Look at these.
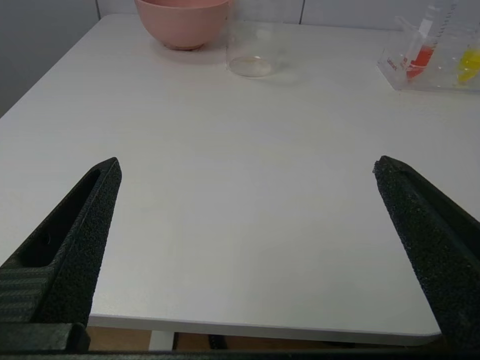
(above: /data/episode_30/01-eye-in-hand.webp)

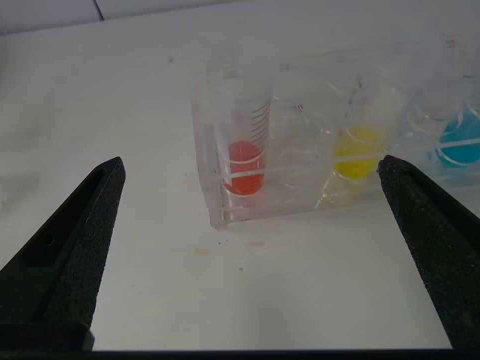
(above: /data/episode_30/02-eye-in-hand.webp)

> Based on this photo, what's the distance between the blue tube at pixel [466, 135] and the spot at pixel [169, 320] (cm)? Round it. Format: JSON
{"estimate_cm": 23}
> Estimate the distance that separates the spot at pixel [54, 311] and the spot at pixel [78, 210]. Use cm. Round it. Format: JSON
{"estimate_cm": 3}
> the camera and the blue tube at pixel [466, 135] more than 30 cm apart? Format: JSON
{"estimate": false}
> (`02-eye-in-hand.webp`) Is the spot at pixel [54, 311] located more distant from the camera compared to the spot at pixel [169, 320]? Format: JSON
{"estimate": false}
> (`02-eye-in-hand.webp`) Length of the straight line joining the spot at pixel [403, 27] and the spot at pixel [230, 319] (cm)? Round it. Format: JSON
{"estimate_cm": 33}
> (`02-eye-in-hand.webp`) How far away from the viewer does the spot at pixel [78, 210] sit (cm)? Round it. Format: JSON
{"estimate_cm": 9}
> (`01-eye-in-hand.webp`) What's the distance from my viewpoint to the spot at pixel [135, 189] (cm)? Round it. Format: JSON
{"estimate_cm": 29}
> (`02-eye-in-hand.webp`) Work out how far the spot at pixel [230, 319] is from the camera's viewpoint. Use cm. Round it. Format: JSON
{"estimate_cm": 21}
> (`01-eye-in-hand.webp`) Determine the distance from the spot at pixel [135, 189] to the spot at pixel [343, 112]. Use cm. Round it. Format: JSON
{"estimate_cm": 27}
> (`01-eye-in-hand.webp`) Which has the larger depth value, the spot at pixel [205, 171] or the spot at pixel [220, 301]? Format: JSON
{"estimate": "spot at pixel [205, 171]"}
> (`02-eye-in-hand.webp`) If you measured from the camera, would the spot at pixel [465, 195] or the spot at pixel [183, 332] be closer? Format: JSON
{"estimate": "spot at pixel [183, 332]"}
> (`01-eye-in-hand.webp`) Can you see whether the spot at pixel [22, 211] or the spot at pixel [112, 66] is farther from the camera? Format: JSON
{"estimate": "spot at pixel [112, 66]"}
